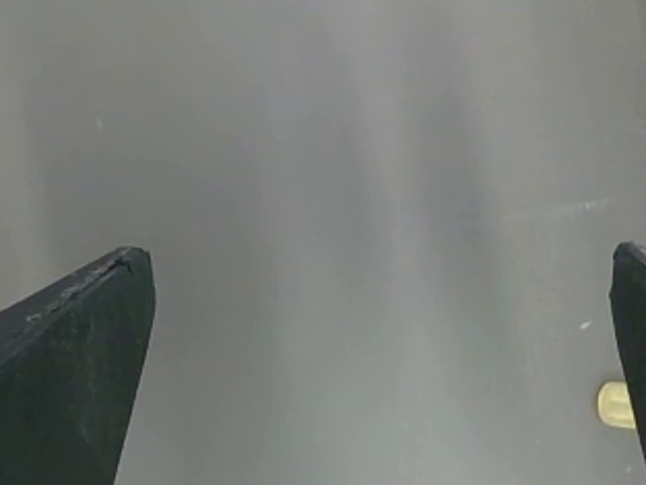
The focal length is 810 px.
What's the distance to point 44,232 from the camera position in cm? Don't use digits.
twenty-seven centimetres
Is point 465,320 more than 10 centimetres from where the picture was taken?
yep
How far does point 23,71 lie from the point of view of this shot in cm? Don't use digits.
twenty-seven centimetres
Give me the depth of point 244,273. I need it in cm. Don't use digits.
twenty-seven centimetres
Depth reading at point 552,83 in cm? Don't use digits.
twenty-eight centimetres
Quick check: how far is point 465,320 from point 378,265 in cm? Don't use digits.
four centimetres
